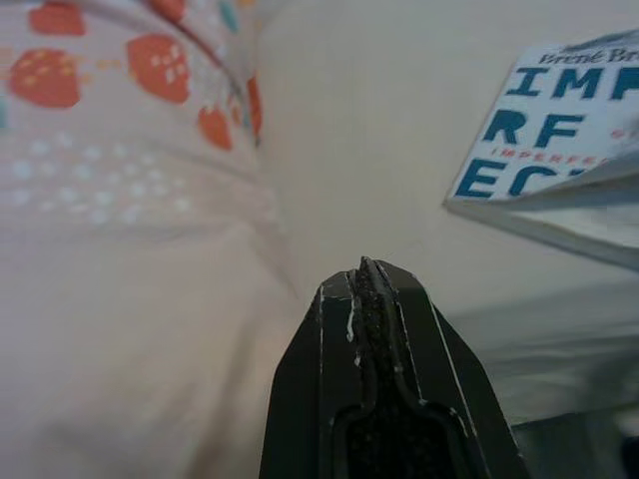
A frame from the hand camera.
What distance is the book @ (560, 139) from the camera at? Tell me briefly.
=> About 21.9 centimetres from the camera.
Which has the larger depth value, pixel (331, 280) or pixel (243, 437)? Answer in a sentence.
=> My answer is pixel (243, 437).
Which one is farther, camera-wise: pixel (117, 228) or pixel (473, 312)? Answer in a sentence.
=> I think pixel (473, 312).
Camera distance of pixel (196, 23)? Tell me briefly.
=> Approximately 19.3 centimetres.
